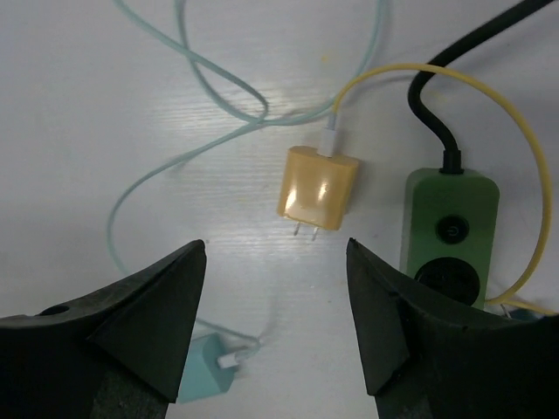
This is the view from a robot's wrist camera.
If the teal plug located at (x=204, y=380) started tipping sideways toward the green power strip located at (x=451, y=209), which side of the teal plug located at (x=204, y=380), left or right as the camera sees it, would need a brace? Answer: right
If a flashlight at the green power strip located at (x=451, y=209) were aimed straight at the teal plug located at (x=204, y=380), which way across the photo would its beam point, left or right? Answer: left
